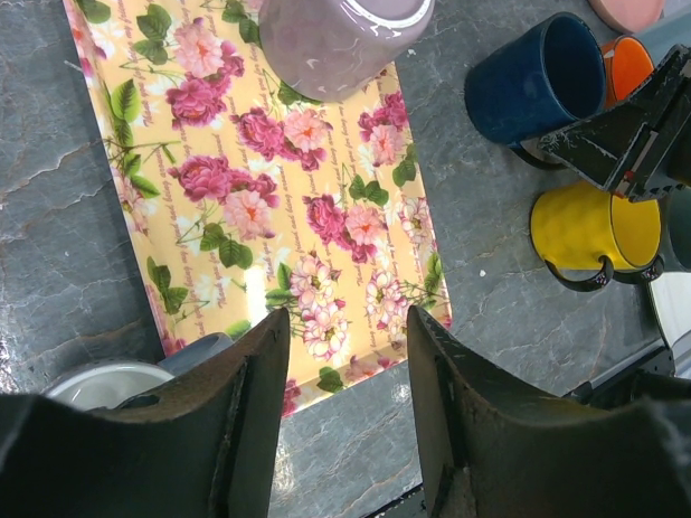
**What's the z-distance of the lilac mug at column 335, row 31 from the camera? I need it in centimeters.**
24.5 cm.

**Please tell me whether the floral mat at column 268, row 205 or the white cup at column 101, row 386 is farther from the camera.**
The floral mat.

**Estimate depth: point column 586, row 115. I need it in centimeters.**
36.5 cm.

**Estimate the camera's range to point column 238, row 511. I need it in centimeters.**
8.1 cm.

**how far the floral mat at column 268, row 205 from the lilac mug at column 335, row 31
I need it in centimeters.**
11.2 cm.

